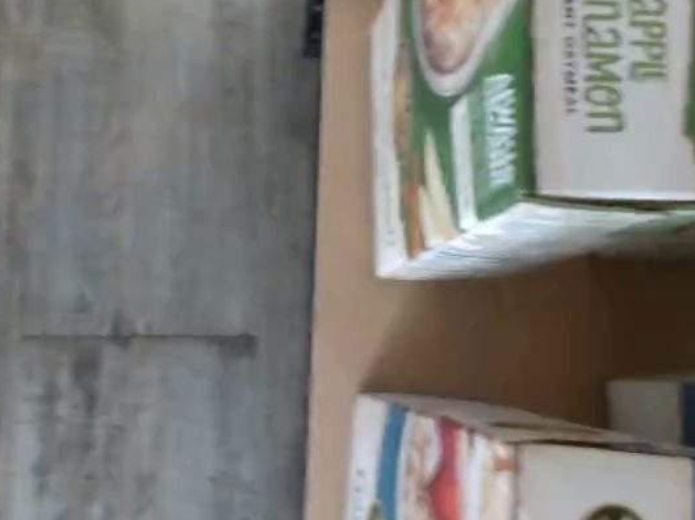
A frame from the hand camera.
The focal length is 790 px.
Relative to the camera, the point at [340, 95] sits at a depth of 399 millimeters.
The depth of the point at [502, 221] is 216 millimeters.
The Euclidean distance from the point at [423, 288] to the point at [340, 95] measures 106 millimeters.
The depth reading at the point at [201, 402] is 452 millimeters.
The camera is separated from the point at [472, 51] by 224 millimeters.
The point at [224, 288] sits 462 millimeters from the camera.
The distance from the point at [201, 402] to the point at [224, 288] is 67 millimeters.
